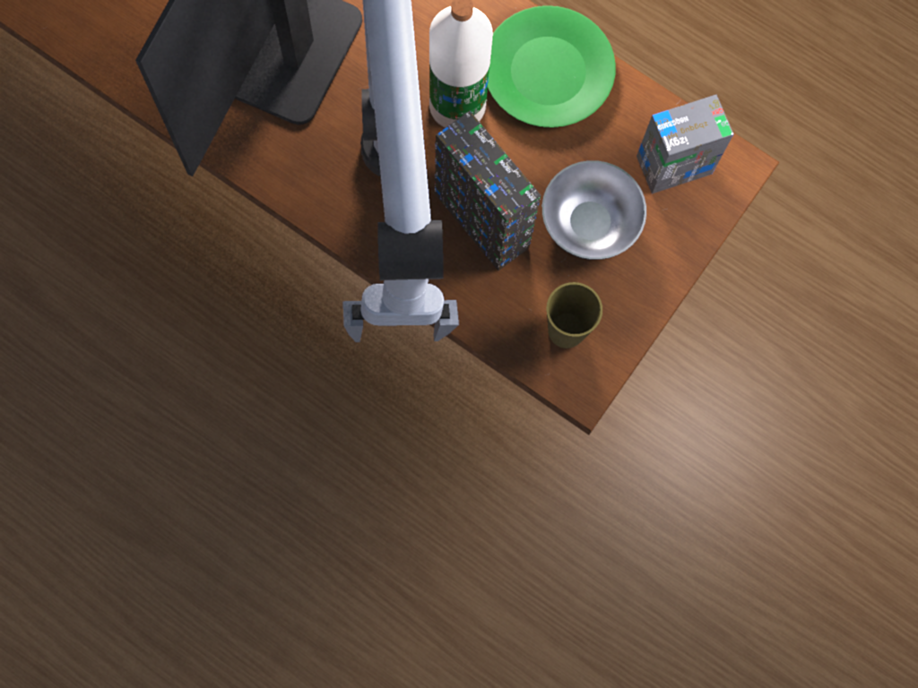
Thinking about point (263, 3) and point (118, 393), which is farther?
point (118, 393)

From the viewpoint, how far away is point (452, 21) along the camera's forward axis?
184.1 centimetres

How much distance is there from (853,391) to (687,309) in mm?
378

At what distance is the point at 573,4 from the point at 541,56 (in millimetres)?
934

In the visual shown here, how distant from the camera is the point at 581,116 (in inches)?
82.59

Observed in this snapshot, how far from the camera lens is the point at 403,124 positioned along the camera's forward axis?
5.455ft

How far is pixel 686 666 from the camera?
2656mm

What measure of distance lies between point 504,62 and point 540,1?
37.21 inches

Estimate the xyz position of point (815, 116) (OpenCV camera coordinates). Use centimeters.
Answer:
(77.5, -49.4, 295.8)

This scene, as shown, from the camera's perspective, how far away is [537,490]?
107.79 inches

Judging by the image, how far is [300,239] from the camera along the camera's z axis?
2.861 m

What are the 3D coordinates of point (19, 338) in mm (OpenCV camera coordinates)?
(-903, -12, 2794)

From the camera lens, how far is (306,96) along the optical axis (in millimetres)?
2107

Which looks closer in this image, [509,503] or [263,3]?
[263,3]

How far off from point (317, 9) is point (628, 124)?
0.522 m

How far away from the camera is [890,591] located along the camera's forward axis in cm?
270.2
